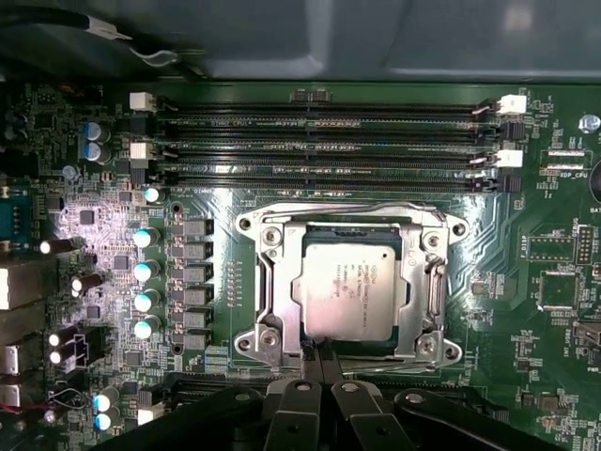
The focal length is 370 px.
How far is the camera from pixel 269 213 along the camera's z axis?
0.164m

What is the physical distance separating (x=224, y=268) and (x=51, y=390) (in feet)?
0.305

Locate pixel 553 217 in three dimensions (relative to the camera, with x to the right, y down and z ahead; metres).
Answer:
(0.111, -0.007, 0.160)

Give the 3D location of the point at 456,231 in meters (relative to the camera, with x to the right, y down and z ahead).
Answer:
(0.070, 0.000, 0.164)

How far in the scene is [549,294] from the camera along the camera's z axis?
16.3 centimetres

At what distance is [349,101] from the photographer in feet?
0.525

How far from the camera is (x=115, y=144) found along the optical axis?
6.65 inches

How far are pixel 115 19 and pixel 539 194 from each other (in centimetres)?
17.8

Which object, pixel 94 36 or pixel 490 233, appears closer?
pixel 94 36

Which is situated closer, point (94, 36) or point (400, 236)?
point (94, 36)

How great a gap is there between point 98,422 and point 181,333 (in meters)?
0.057

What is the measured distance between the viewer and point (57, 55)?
0.141m

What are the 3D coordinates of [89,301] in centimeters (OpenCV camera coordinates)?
(-9.9, 3.3, 17.6)

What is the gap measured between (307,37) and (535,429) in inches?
7.66

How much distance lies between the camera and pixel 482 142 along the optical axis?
0.154 metres

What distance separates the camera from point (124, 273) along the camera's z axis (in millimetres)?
174

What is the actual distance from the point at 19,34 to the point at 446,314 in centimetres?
19.4

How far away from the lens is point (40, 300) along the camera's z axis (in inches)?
6.78

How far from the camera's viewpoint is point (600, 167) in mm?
156

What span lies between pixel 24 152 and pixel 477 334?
0.221m

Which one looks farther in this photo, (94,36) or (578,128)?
(578,128)
